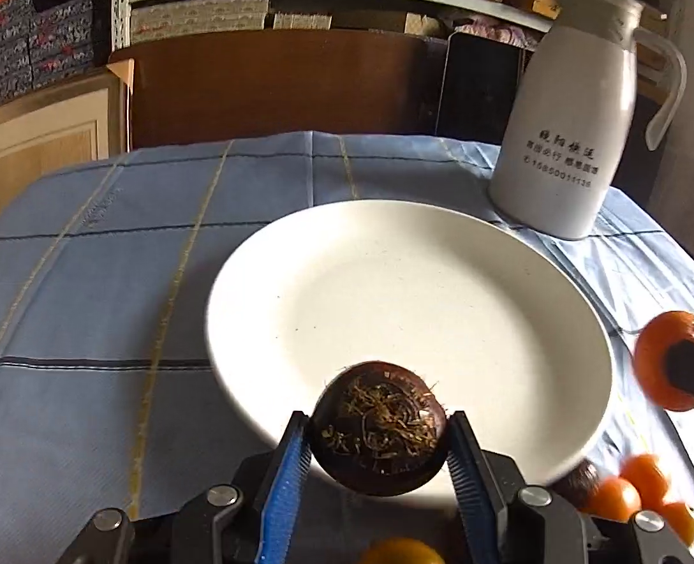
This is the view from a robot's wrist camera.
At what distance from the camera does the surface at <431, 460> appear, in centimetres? 10.0cm
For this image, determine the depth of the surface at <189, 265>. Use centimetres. 30.0cm
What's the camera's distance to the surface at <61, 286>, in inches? 10.6in
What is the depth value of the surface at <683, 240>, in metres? 1.117m
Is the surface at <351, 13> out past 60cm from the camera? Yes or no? Yes
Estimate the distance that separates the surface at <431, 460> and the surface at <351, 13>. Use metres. 1.251m
